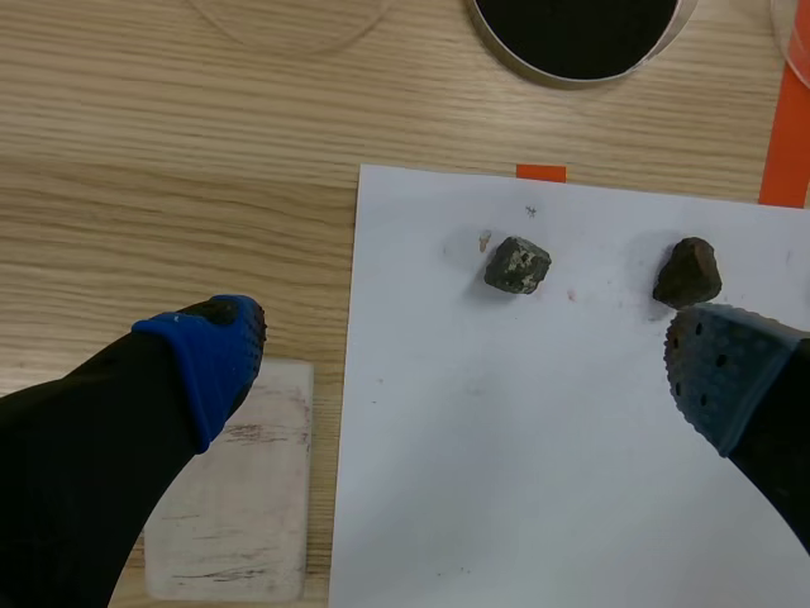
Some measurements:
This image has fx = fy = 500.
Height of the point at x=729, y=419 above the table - 5 in.
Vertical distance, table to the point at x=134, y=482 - 5 in.
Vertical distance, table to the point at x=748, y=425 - 5 in.
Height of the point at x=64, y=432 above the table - 5 in.
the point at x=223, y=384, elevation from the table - 4 in.
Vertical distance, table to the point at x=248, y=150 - 0 in.
